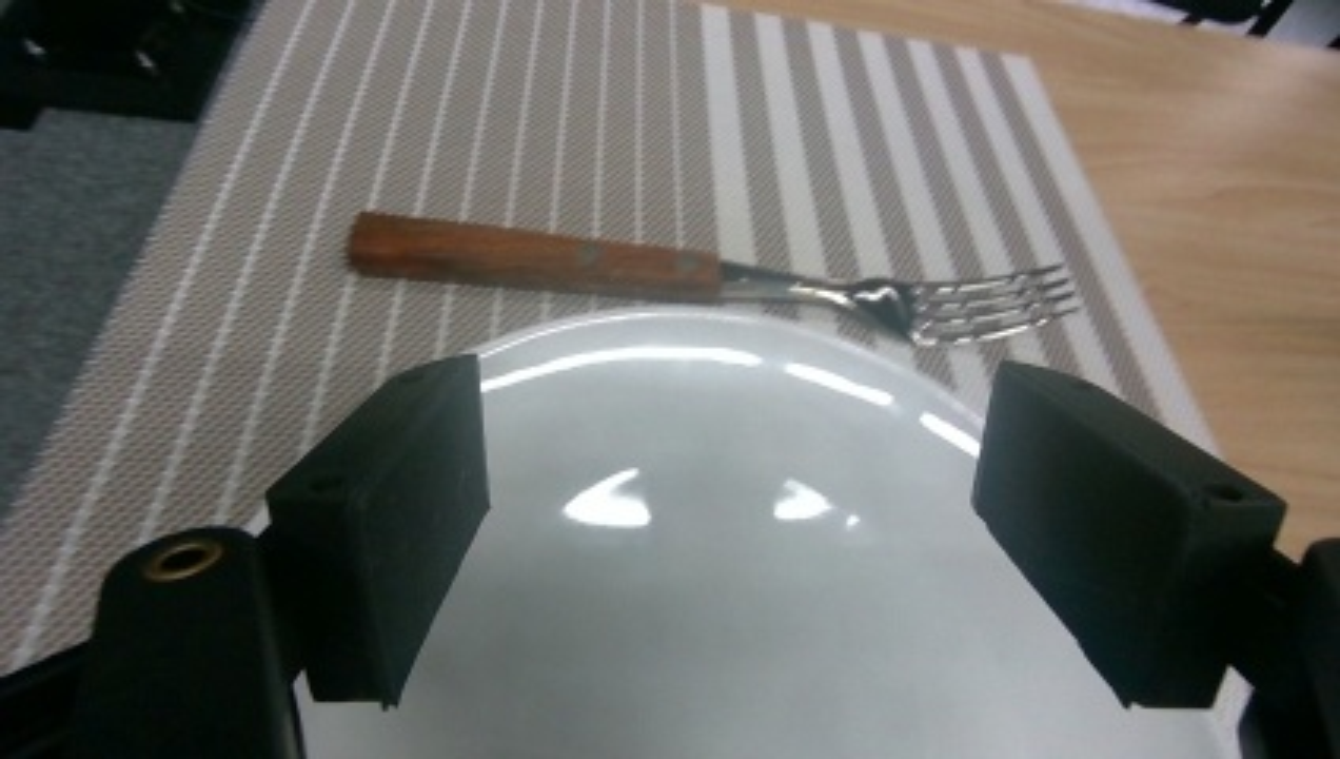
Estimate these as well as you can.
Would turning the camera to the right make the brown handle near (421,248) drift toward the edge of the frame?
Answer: yes
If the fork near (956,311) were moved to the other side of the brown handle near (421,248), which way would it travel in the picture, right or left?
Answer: left
